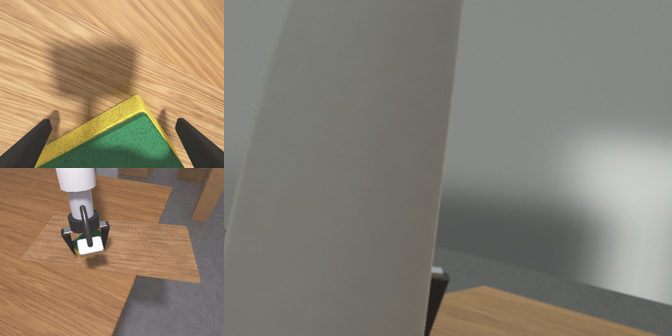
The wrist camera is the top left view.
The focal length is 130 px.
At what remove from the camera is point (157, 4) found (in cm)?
7.7

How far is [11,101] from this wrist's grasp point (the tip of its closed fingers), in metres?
0.084

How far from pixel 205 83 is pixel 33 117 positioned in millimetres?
142

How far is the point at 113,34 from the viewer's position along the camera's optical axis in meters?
0.084

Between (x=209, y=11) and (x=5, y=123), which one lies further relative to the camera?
(x=5, y=123)

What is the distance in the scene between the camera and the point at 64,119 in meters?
0.112

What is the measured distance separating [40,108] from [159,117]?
3.97 inches

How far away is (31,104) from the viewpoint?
0.106m

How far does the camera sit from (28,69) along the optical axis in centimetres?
9.3

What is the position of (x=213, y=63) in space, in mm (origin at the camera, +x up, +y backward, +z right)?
(15, -93, 73)

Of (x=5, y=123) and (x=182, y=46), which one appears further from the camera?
(x=5, y=123)

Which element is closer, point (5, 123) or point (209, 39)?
point (209, 39)

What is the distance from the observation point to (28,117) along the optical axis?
0.366ft

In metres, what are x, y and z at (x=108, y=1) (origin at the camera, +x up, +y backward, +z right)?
(0.049, -0.077, -0.002)

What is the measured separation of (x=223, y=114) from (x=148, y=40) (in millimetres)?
93

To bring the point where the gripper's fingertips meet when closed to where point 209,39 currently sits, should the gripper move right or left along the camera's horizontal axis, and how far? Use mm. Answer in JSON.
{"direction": "right", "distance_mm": 64}

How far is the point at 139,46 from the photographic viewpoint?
8.7 cm

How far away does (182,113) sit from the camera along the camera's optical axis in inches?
4.34

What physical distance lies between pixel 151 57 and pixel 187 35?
0.087ft

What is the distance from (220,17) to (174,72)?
0.042 meters

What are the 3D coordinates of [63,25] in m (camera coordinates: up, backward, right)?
(0.037, -0.081, -0.031)

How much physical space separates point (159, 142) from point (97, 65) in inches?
2.60

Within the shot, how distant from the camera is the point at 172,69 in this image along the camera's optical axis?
3.69 inches

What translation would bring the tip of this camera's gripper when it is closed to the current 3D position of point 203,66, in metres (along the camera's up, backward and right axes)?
(0.039, -0.006, 0.065)
